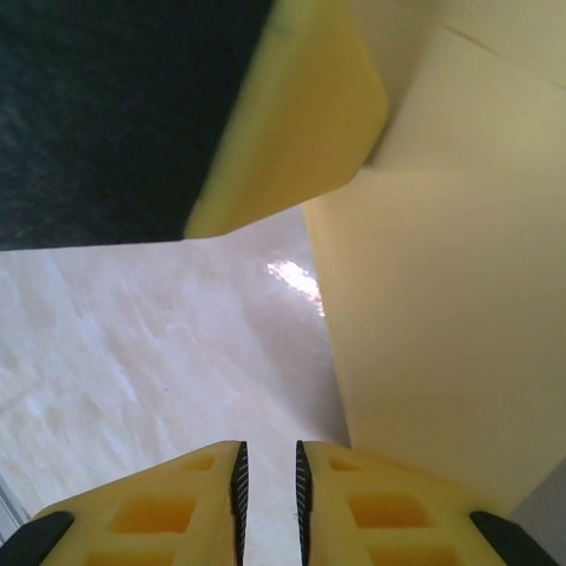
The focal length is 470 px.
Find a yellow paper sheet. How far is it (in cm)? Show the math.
Position in the image: (480, 256)
Endpoints: (432, 472), (530, 71)
Apparent size = √((530 − 432)² + (472 − 71)²) = 413 px
Physical size ≈ 7.2 cm
Depth = focal length × physical size ÷ apparent size = 470 × 7.2 ÷ 413 = 8.2 cm
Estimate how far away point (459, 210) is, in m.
0.079
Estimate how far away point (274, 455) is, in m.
0.114
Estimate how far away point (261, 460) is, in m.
0.116
